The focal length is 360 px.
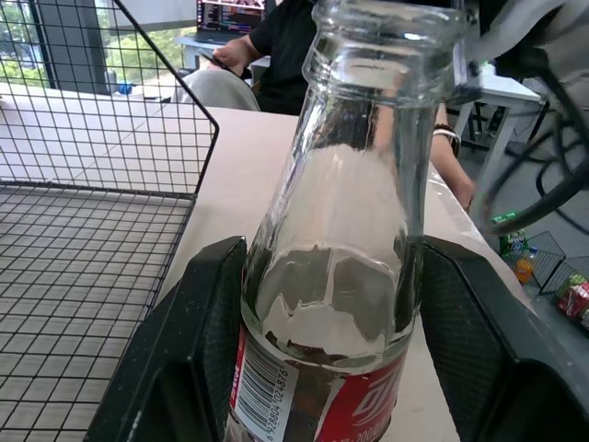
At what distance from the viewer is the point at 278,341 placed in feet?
0.270

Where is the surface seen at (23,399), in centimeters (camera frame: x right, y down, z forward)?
(-12.3, 8.1, 16.3)

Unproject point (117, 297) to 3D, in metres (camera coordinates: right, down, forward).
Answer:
(-0.110, 0.047, 0.224)

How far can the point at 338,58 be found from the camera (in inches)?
2.85

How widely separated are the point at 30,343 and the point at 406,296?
0.662 feet

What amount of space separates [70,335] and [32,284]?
0.055 m

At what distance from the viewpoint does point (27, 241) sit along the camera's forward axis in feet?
0.853

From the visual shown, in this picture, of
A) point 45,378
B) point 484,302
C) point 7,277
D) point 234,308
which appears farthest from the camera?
point 7,277

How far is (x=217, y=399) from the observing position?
71mm

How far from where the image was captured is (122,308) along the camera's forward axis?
0.712ft

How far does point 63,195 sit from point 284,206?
311 mm

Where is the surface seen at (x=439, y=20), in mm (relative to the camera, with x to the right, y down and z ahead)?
(27, -37, 66)

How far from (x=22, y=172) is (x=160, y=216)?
158 millimetres

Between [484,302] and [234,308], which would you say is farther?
[234,308]

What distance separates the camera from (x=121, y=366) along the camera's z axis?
60mm

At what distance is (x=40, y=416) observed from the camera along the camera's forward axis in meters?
0.158

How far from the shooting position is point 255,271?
86mm

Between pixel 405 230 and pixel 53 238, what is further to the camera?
pixel 53 238

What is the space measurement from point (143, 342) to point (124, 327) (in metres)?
0.165

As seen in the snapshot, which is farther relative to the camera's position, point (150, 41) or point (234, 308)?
point (150, 41)

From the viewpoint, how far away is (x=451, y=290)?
0.075m

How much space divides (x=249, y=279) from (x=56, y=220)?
0.874 feet

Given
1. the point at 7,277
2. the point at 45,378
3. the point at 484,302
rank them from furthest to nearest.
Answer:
1. the point at 7,277
2. the point at 45,378
3. the point at 484,302
